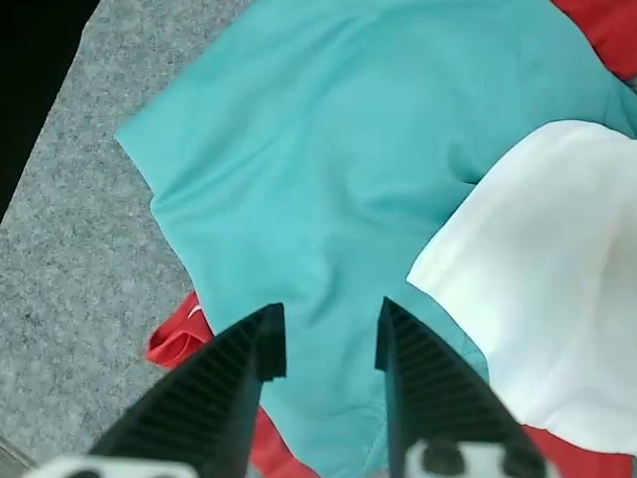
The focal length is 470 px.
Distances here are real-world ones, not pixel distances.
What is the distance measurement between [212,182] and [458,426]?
0.206 meters

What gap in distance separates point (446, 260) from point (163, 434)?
0.165m

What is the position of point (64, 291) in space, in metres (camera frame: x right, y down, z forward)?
(-0.170, 0.035, 0.314)

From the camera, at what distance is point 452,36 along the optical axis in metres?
0.235

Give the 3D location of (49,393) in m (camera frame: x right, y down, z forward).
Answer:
(-0.180, 0.104, 0.315)

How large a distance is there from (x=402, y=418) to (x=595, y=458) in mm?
208

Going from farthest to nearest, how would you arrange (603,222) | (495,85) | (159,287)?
(159,287)
(495,85)
(603,222)

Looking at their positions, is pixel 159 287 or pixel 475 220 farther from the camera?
pixel 159 287

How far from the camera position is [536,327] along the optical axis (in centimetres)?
20.7

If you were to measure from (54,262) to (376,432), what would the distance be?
0.771ft

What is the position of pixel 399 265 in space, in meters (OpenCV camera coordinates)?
(0.042, 0.014, 0.244)

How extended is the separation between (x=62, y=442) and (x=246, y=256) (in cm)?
19.1

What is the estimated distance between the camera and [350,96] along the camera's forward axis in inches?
9.49

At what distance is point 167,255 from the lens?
29.7cm

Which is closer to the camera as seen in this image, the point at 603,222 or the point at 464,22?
the point at 603,222

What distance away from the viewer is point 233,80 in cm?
26.1

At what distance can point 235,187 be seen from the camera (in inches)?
10.18

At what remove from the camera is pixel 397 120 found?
236 millimetres

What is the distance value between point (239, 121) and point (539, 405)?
0.202 metres

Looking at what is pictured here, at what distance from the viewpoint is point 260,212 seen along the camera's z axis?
0.830 feet

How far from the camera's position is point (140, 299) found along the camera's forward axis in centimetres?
30.1

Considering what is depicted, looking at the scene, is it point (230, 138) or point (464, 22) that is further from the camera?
point (230, 138)

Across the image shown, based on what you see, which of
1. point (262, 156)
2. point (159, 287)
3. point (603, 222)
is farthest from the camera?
point (159, 287)
